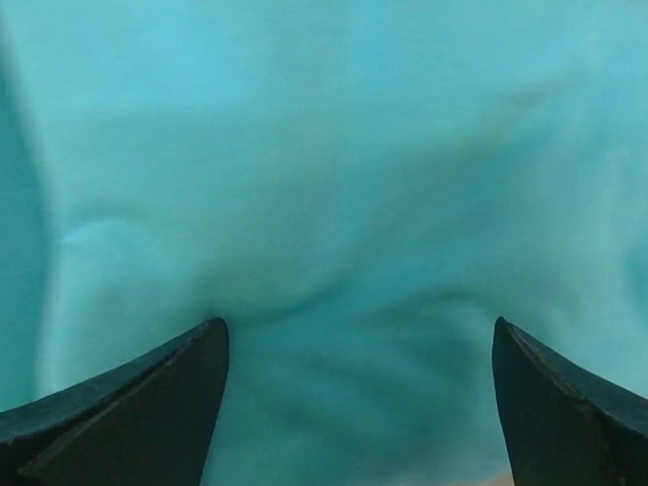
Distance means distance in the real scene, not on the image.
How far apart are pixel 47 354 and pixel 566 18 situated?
18.2 cm

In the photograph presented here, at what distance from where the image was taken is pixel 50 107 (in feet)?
0.44

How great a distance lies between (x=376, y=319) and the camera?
15.8 centimetres

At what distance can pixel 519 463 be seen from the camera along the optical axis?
11.3 centimetres

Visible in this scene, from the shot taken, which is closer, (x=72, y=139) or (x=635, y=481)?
(x=635, y=481)

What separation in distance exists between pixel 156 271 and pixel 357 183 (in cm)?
5.9

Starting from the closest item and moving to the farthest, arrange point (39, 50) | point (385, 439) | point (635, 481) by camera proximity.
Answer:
point (635, 481), point (39, 50), point (385, 439)

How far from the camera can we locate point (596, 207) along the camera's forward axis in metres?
0.17

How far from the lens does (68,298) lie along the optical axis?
0.14 metres

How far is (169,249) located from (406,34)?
0.299 feet

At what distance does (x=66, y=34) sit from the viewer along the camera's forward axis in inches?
5.30

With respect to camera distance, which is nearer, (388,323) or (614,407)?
(614,407)

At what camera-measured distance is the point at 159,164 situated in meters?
0.14

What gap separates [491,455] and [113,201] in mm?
133

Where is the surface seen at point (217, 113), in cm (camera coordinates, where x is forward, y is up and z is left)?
(14.2, 3.3, 2.7)

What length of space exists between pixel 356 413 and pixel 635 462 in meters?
0.10

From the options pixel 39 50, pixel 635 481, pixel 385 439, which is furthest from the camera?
pixel 385 439

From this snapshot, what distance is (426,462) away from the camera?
0.515 ft

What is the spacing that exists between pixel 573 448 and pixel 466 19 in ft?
0.43

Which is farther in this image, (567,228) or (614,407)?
(567,228)

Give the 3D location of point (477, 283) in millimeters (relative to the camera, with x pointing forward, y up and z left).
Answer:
(163, -13, -48)

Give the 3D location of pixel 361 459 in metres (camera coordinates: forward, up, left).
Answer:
(0.152, -0.064, -0.011)

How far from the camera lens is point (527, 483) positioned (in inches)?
4.19
